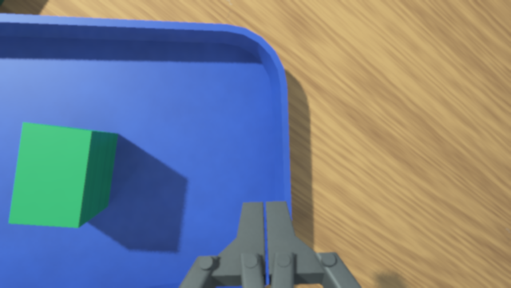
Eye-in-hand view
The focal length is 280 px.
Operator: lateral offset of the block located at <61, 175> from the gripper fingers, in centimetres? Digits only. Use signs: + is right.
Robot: -12.3
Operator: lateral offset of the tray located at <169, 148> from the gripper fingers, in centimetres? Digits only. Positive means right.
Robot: -7.8
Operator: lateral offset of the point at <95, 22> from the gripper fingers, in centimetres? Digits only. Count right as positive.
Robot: -11.9
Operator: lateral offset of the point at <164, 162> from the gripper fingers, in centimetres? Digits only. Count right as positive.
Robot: -8.2
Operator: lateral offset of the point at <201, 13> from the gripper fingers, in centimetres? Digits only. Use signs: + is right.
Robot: -5.1
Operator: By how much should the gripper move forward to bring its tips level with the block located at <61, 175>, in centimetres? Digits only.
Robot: 4.7
